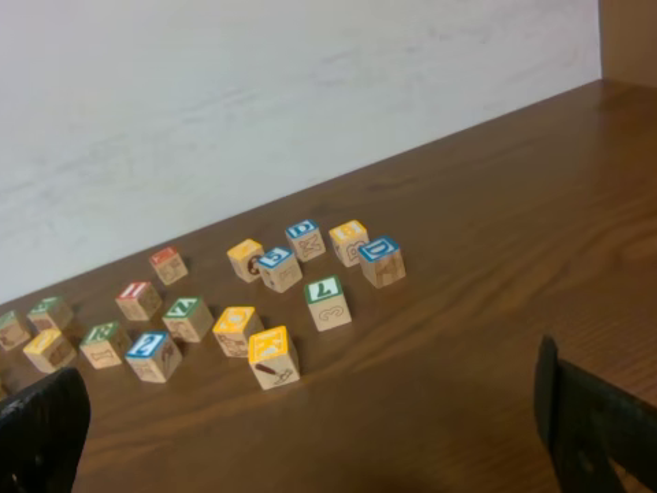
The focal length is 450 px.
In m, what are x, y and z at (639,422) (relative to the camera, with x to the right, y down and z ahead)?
(0.046, 0.026, 0.068)

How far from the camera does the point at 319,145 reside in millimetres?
611

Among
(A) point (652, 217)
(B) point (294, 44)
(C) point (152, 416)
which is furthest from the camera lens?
(B) point (294, 44)

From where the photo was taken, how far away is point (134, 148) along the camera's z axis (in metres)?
0.55

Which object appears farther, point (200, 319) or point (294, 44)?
point (294, 44)

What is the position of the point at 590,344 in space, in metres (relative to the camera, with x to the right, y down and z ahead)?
(0.167, 0.063, 0.293)

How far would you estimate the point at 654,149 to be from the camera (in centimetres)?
46.5

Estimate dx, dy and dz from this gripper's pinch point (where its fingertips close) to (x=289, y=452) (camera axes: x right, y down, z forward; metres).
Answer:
(-0.020, 0.097, 0.188)

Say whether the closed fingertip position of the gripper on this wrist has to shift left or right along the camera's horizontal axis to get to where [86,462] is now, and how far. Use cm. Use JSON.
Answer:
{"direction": "left", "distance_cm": 4.3}

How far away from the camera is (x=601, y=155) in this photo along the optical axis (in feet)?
1.60

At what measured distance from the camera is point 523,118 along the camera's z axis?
0.63m

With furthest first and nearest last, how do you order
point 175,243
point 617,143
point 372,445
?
point 175,243, point 617,143, point 372,445

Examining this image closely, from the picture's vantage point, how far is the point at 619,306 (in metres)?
0.31

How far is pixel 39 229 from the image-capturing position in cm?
56.3

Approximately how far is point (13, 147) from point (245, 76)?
0.974 ft

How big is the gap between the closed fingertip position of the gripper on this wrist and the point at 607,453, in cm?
5.5

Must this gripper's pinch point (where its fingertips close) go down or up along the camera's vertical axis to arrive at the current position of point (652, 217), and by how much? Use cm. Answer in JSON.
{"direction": "up", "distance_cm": 5.9}

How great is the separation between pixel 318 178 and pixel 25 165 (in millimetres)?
376

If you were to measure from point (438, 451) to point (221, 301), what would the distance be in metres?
0.26

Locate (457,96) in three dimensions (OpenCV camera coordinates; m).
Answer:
(0.180, -0.210, 0.629)

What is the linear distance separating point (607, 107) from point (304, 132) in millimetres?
388

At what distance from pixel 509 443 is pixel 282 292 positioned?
0.24 metres

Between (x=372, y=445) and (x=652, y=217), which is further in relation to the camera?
(x=652, y=217)

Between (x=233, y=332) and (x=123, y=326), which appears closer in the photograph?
(x=233, y=332)

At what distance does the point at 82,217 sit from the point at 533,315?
21.26 inches

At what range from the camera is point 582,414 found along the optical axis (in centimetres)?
8.1

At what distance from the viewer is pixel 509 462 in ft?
0.80
